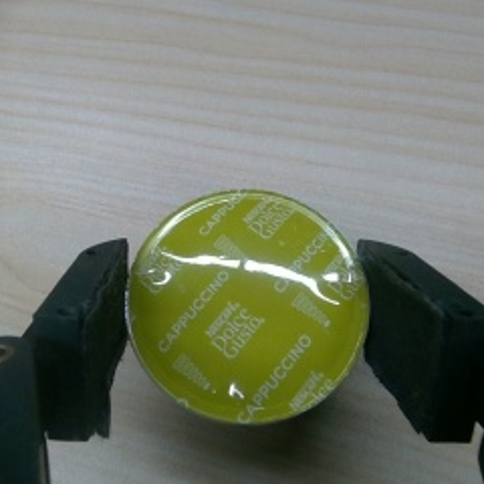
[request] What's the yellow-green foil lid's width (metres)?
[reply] ~0.045 metres
